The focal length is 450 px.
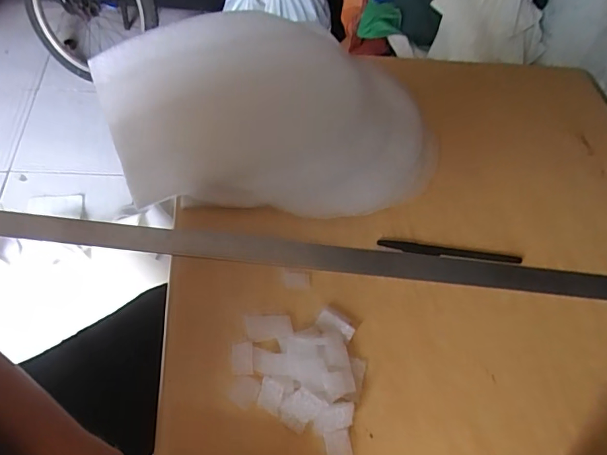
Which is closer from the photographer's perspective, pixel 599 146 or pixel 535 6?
pixel 599 146

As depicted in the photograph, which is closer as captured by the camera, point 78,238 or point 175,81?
point 78,238

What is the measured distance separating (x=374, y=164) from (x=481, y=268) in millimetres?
151

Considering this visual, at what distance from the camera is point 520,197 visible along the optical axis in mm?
552

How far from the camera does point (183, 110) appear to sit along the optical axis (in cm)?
50.3

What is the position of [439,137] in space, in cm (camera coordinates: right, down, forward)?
(15.9, -10.8, 58.1)

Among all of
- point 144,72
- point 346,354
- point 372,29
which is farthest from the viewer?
point 372,29

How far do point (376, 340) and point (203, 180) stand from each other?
0.230m

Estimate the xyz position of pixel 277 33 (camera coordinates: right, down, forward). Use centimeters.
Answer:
(-3.6, -25.0, 59.3)

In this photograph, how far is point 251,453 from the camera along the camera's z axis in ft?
1.130

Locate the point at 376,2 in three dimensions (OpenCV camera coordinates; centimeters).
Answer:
(19.1, -62.0, 131.6)

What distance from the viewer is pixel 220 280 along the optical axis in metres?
0.420

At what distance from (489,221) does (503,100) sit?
0.213 meters

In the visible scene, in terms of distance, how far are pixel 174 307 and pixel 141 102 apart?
253 millimetres

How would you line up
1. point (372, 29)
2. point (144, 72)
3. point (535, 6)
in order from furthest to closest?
point (372, 29)
point (535, 6)
point (144, 72)

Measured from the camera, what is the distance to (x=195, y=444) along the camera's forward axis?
343 millimetres

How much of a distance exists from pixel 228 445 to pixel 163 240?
0.647 ft

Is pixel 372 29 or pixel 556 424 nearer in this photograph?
pixel 556 424

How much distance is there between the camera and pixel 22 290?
111.8cm

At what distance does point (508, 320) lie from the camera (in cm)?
46.2

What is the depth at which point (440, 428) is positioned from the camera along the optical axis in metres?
0.388

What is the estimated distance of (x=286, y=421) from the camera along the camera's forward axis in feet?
1.172

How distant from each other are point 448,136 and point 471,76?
4.96 inches
